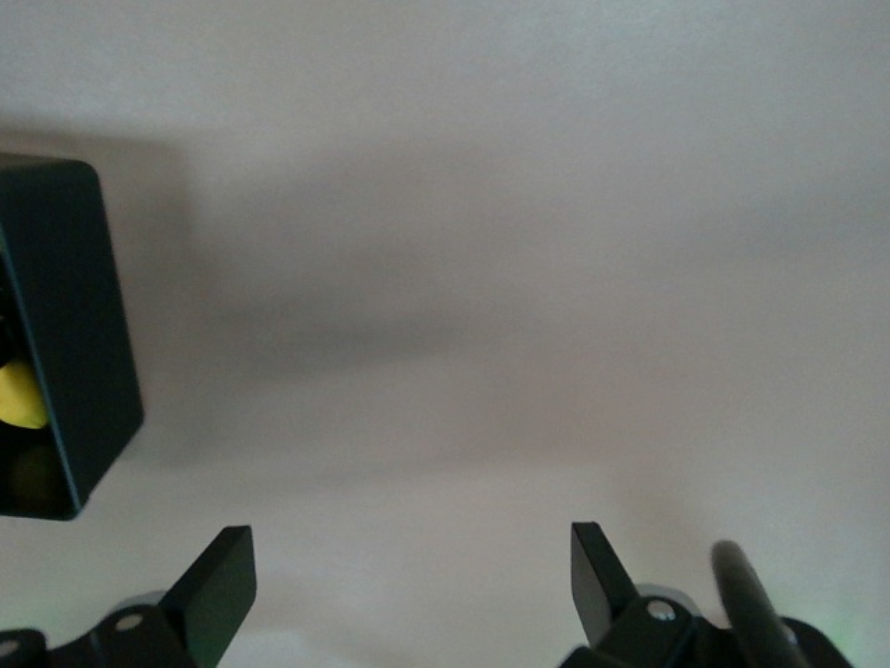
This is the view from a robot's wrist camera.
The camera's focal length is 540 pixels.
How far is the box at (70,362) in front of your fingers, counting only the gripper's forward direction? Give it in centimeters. 19
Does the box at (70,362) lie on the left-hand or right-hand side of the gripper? left
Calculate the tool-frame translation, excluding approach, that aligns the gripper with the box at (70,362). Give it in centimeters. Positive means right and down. -23, -2
